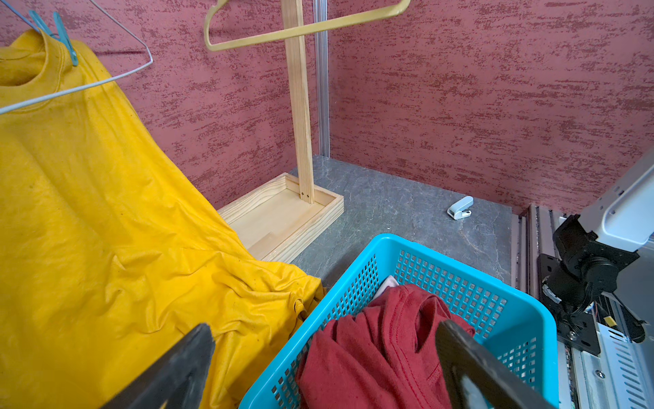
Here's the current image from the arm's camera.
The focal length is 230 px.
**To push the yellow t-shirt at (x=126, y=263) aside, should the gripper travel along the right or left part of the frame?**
left

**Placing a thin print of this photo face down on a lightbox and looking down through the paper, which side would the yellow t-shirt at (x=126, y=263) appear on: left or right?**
right

